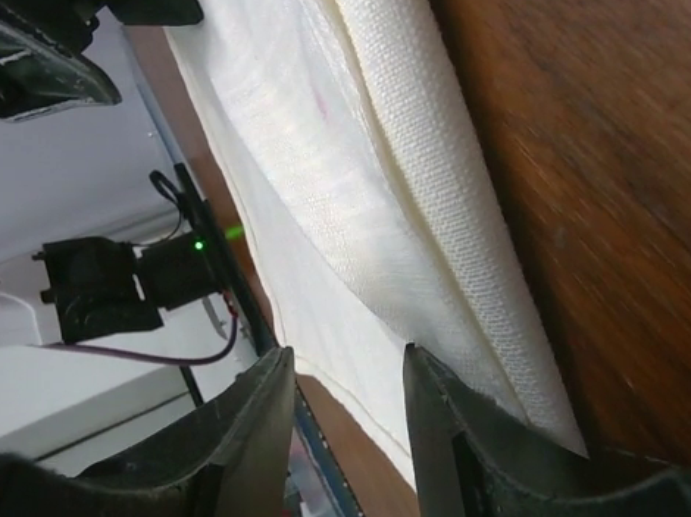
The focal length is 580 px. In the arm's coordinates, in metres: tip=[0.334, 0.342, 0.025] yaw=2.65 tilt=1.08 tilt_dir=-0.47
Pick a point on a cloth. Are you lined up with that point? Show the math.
Cloth: at (359, 121)
Spot straight below the gripper: (394, 332)
Error right in the picture ≈ -0.008 m
Error up in the picture ≈ 0.063 m
Picture right, in the arm's axes = (cos(yaw), sin(yaw)) = (cos(2.65), sin(2.65)) = (-0.882, 0.472)
Picture up, in the arm's axes = (-sin(yaw), cos(yaw)) = (-0.472, -0.882)
Move = error right × picture right + error up × picture up = -0.008 × (-0.882, 0.472) + 0.063 × (-0.472, -0.882) = (-0.023, -0.059) m
Goal = tip + move = (0.334, 0.342) + (-0.023, -0.059) = (0.311, 0.283) m
Length of the move = √((-0.023)² + (-0.059)²) = 0.063 m
Lined up (within 0.02 m)? 0.063 ≥ 0.02, so no
